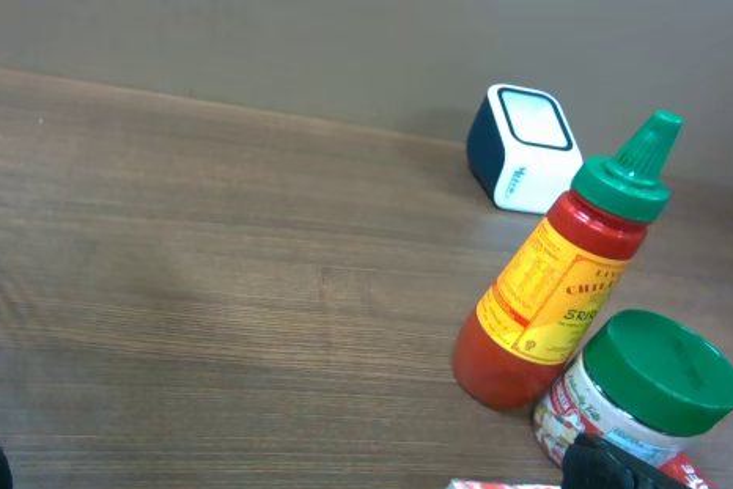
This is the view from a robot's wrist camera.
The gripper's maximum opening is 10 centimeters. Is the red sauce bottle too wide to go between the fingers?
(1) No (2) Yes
1
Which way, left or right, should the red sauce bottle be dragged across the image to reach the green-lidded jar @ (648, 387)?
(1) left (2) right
2
